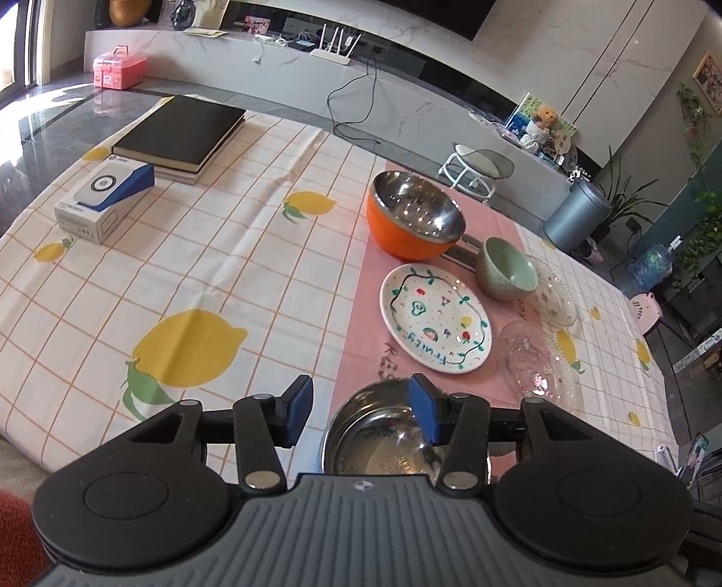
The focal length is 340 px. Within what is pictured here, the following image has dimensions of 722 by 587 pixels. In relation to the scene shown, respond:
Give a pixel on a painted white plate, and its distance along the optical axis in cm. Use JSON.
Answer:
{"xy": [435, 318], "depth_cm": 36.9}

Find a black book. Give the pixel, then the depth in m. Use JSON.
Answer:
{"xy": [180, 133], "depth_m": 0.380}

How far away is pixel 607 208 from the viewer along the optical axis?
4.512ft

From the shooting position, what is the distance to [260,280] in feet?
1.055

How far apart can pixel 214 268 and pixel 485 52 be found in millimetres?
1790

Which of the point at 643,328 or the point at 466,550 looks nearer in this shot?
the point at 466,550

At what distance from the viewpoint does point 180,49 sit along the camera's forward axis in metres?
1.186

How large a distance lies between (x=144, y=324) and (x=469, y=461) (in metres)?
0.279

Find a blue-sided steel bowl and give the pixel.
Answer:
(383,433)

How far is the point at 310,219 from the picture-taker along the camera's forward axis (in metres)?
0.400

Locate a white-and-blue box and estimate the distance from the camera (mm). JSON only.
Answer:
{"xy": [104, 201], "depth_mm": 263}

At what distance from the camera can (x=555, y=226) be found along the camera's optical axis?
1.614 meters

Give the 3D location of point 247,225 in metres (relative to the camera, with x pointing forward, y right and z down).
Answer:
(0.358, -0.130, -0.086)

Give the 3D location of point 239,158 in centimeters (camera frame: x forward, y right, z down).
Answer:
(43.0, -17.6, -20.5)

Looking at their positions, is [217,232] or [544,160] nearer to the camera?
[217,232]

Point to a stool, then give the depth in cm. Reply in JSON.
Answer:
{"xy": [476, 169], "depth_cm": 134.5}

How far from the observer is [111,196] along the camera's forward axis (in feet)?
0.886

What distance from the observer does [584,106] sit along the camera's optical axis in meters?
1.383

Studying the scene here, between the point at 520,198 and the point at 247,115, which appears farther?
the point at 520,198

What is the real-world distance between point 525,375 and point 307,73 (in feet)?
5.212

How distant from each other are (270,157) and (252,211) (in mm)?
134

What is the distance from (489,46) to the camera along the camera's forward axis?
4.180ft

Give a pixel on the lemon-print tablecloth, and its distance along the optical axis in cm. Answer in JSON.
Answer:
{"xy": [203, 280], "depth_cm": 29.6}
